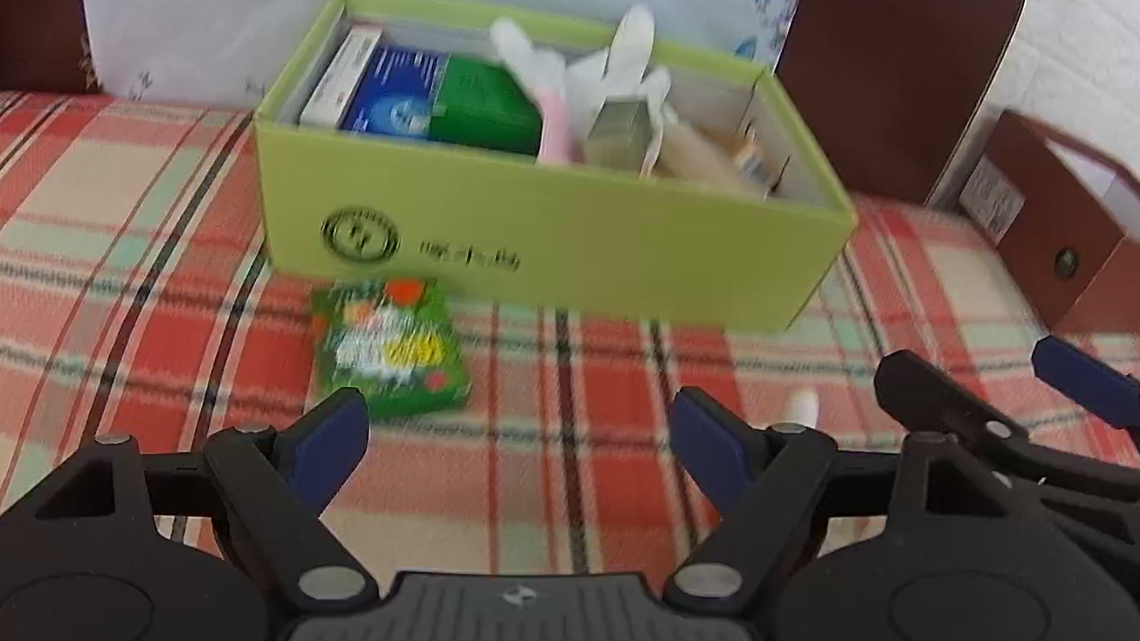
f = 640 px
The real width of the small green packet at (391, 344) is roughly 0.059 metres.
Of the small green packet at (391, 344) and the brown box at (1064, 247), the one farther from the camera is the brown box.
